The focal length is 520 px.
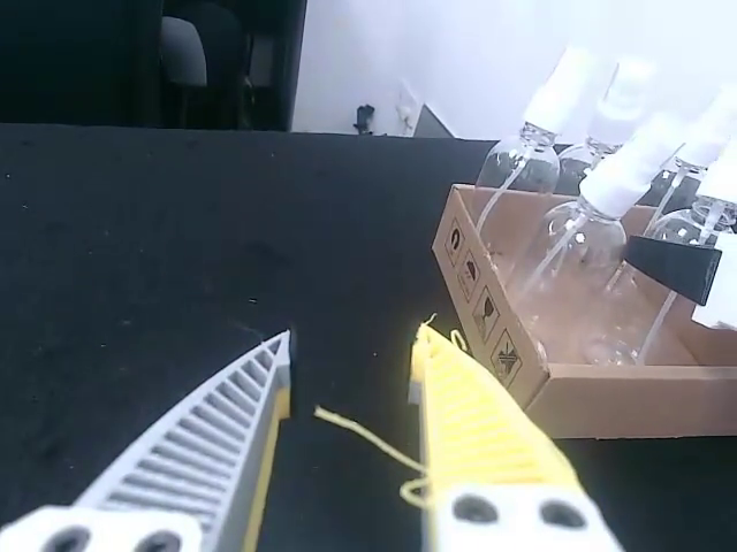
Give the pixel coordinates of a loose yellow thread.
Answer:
(355, 428)

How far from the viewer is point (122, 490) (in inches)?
2.99

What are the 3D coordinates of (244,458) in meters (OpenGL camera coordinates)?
(-0.018, -0.030, -0.085)

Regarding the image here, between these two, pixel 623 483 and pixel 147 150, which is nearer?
pixel 623 483

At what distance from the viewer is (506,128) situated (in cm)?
106.4

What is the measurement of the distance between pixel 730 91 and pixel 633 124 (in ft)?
0.175

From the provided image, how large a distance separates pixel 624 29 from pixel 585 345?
665 mm

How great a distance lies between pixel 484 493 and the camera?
81mm

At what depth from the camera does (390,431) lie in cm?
25.6

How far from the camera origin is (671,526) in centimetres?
24.1

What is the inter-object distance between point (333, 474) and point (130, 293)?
152 millimetres

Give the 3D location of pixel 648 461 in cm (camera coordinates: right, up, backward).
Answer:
(14.9, -9.7, -26.7)

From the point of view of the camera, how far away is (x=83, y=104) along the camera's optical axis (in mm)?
661

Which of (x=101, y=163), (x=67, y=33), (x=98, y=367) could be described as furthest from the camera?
(x=67, y=33)

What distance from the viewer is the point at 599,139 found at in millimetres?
275

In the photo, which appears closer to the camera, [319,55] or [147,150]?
[147,150]

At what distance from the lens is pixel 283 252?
13.80 inches

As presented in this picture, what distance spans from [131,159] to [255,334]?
19.9 cm
